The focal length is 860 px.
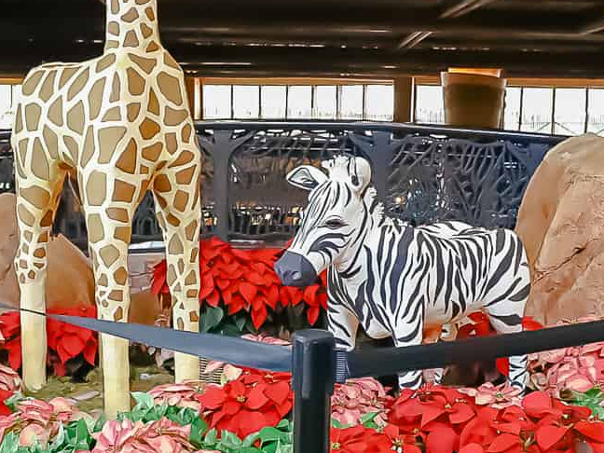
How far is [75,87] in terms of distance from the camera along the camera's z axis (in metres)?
2.74

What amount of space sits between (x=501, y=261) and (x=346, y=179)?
626 millimetres

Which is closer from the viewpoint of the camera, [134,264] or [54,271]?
[54,271]

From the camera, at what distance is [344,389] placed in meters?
2.88

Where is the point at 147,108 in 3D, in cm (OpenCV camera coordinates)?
(-47, -36, 265)

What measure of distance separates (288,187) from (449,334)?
115 inches

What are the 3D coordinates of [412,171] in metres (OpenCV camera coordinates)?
(0.74, -0.37, 5.82)

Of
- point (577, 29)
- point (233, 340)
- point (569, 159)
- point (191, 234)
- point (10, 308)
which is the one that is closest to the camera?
point (233, 340)

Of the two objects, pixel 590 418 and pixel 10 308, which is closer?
pixel 10 308

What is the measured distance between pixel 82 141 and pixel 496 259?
141 centimetres

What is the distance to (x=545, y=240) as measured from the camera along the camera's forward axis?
382cm

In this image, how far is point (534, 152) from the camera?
5460mm

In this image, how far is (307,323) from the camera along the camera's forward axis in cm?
398

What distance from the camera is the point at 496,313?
301 cm

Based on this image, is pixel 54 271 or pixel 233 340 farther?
pixel 54 271

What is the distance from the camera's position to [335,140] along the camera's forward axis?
5.86 m

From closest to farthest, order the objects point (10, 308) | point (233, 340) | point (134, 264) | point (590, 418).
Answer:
point (233, 340), point (10, 308), point (590, 418), point (134, 264)

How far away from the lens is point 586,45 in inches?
436

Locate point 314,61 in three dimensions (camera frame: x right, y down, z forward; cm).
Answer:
(17, -225, 1183)

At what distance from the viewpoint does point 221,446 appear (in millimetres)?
2570

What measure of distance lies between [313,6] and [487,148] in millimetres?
3608

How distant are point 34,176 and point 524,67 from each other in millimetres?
10377

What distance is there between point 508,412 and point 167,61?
1.50 m
